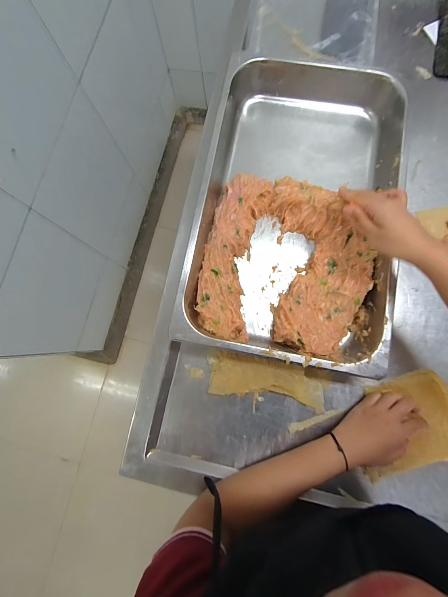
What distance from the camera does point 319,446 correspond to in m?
0.361

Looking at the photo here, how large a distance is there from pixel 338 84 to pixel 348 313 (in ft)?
1.385

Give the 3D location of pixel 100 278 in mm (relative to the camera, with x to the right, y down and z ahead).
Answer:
(-523, -83, 1078)

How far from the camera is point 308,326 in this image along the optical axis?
15.81 inches

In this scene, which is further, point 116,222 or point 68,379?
point 68,379

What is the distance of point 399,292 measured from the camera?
0.446m

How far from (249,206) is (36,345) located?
2.794 feet

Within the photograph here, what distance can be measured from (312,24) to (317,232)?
1.510ft

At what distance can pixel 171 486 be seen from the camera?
410 millimetres

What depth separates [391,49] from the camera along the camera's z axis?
51.2 cm

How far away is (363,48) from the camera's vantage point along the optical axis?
0.505m

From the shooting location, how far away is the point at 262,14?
1.757ft

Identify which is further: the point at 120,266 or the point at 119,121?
the point at 120,266

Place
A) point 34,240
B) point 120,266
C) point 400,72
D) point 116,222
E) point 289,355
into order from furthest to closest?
point 120,266
point 116,222
point 34,240
point 400,72
point 289,355

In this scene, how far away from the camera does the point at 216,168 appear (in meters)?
0.454

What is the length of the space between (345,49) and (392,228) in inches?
18.11

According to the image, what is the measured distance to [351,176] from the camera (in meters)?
0.476

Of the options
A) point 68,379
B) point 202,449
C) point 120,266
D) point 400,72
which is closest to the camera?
point 202,449

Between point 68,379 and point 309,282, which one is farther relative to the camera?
point 68,379

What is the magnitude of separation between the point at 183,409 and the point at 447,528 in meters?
0.429

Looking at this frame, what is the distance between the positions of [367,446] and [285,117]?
595 millimetres

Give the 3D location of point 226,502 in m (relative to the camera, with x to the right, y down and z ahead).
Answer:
(0.003, 0.276, 0.344)

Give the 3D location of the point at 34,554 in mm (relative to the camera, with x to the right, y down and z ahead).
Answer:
(-874, 1181, 1176)
